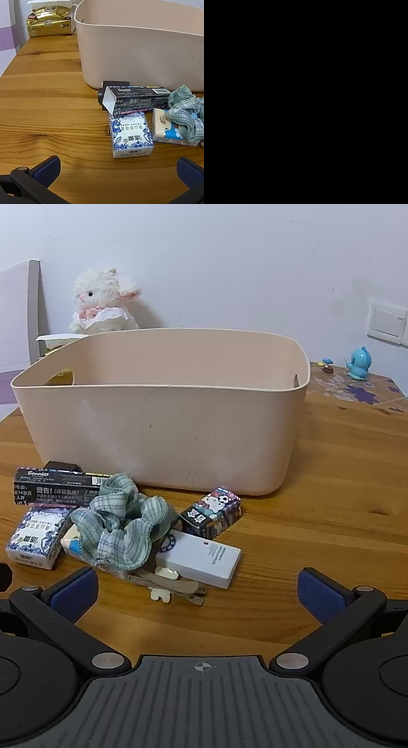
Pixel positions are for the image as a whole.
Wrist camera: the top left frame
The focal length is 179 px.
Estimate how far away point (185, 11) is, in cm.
35.5
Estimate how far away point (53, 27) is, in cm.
41.9
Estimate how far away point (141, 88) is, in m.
0.24
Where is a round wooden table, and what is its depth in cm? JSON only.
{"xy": [42, 112], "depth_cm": 25.7}
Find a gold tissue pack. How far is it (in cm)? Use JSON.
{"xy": [50, 21], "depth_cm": 40.9}
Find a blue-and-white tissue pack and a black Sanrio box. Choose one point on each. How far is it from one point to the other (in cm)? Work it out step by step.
Blue-and-white tissue pack: at (131, 136), depth ≈ 21.1 cm
Black Sanrio box: at (135, 100), depth ≈ 21.9 cm
Offset in the image plane ≈ 4.3 cm
Depth offset = 21.9 - 21.1 = 0.8 cm
Total distance = √(offset in the image plane² + depth offset²) = √(4.3² + 0.8²) = 4.4 cm
